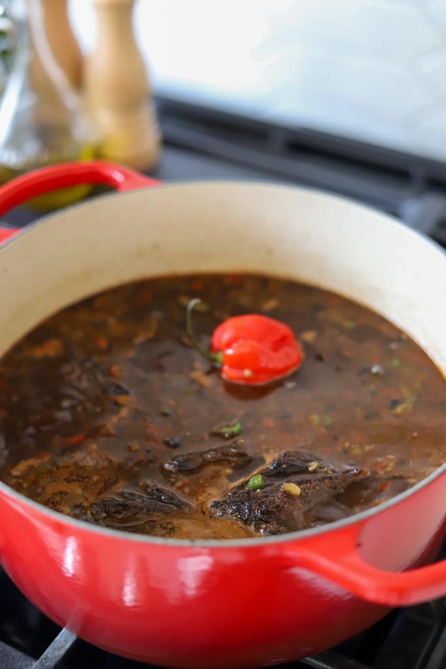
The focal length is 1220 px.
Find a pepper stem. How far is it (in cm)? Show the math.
Location: (192, 336)
Edge pixels: (187, 305), (214, 362)
Apparent span = √((214 - 187)² + (362 - 305)²) = 63 px
Actual span ≈ 3.4 cm
Distance = focal length × actual span / apparent span = 1220 × 3.4 / 63 = 65.8 cm
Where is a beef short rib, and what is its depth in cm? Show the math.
Location: (281, 502)
Edge pixels: (216, 515), (364, 470)
Apparent span = √((364 - 216)² + (515 - 470)²) = 155 px
Actual span ≈ 7.2 cm
Distance = focal length × actual span / apparent span = 1220 × 7.2 / 155 = 56.7 cm
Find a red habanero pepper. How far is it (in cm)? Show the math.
Location: (251, 349)
Edge pixels: (187, 332), (301, 362)
Apparent span = √((301 - 187)² + (362 - 332)²) = 118 px
Actual span ≈ 6.3 cm
Distance = focal length × actual span / apparent span = 1220 × 6.3 / 118 = 65.1 cm
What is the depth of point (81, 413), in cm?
62.0
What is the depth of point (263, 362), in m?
0.640
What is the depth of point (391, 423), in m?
0.617
